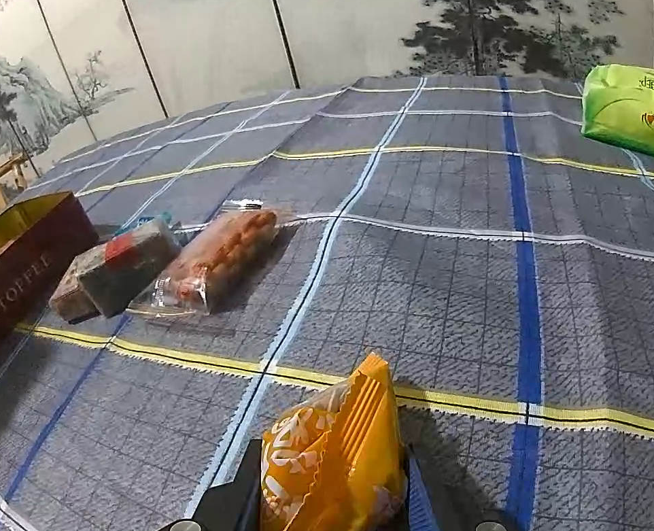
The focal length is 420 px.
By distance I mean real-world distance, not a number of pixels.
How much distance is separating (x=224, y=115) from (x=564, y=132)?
1.489ft

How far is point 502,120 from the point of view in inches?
13.67

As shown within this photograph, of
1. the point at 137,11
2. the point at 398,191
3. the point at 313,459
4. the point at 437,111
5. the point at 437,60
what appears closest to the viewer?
the point at 313,459

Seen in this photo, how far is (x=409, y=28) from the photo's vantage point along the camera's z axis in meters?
0.913

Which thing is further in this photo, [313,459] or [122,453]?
[122,453]

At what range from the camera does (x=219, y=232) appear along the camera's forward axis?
23.1 centimetres

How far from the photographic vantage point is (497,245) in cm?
20.1

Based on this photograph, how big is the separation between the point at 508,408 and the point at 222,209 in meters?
0.238

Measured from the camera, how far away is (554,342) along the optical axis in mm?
146

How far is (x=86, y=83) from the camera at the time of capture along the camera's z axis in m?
1.342

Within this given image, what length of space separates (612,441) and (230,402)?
5.67 inches

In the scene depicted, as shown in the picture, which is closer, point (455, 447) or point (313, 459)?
point (313, 459)

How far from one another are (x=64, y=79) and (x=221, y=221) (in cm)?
169.2

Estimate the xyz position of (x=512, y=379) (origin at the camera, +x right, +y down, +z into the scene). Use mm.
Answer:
(67, 39, 137)

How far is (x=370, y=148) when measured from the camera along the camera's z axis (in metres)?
0.337

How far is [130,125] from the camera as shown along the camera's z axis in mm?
1404

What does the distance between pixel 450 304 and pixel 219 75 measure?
4.013 ft

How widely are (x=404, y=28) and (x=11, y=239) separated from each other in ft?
3.086

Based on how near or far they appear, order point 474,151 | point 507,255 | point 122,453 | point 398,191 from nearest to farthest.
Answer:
point 122,453 → point 507,255 → point 398,191 → point 474,151

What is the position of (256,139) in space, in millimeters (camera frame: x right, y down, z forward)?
(-74, -135, 428)

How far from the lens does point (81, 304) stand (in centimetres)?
22.9

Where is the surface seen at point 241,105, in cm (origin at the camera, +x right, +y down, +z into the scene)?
(-13.2, -25.3, 61.1)

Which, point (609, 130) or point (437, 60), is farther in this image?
point (437, 60)
